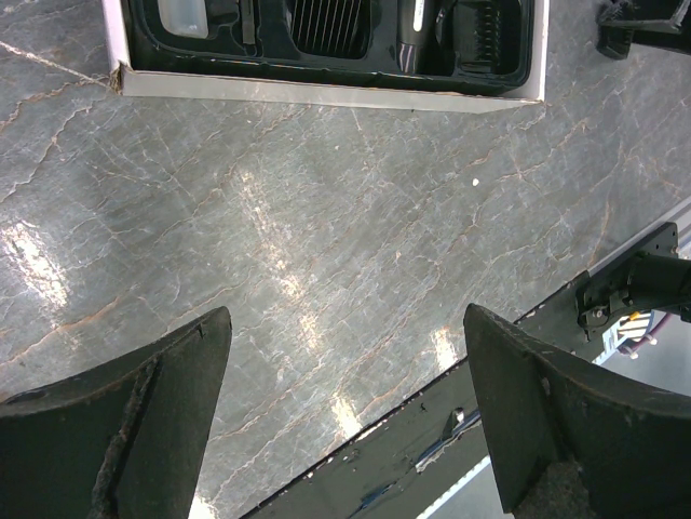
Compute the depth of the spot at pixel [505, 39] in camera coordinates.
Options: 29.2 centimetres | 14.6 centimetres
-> 29.2 centimetres
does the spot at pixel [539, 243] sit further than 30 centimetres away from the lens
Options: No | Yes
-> Yes
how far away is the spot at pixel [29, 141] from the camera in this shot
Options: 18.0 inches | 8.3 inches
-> 8.3 inches
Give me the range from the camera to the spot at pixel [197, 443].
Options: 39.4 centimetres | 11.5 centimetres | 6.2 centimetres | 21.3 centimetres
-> 11.5 centimetres
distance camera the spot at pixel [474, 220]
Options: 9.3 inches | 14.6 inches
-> 14.6 inches
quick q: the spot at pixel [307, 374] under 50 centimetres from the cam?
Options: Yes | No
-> Yes
